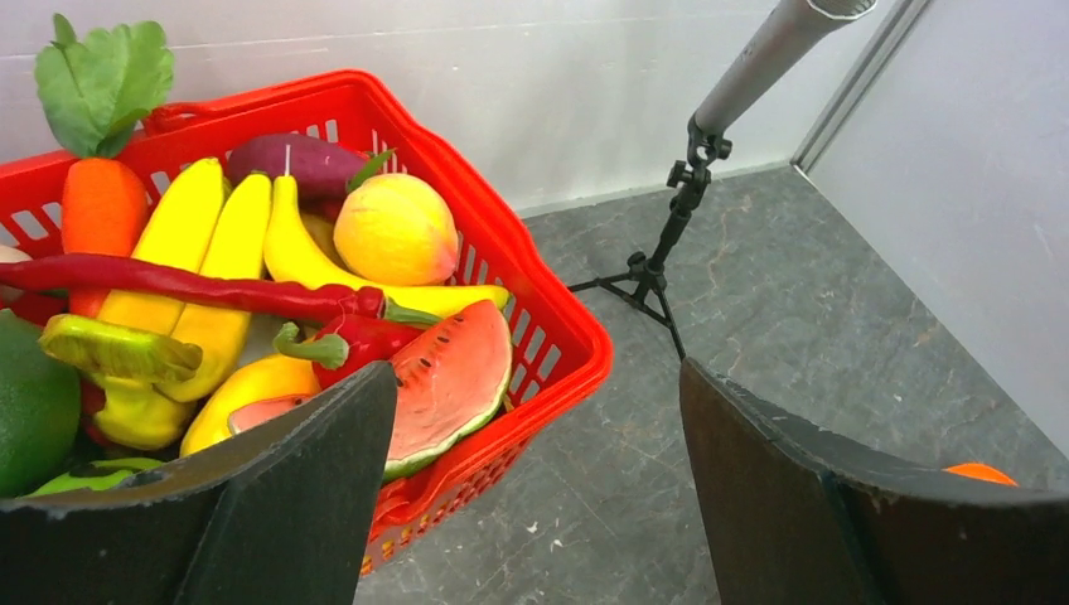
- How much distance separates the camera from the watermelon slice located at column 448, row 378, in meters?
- It's roughly 0.282 meters from the lens.
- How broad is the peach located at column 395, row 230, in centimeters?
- Maybe 7.8 centimeters.
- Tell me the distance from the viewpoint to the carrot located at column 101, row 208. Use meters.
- Somewhere near 0.320 meters.
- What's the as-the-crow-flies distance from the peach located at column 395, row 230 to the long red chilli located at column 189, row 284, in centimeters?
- 11.6 centimeters
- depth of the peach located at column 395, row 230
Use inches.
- Roughly 13.4 inches.
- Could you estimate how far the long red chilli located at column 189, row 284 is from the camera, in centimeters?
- Looks like 29.6 centimeters.
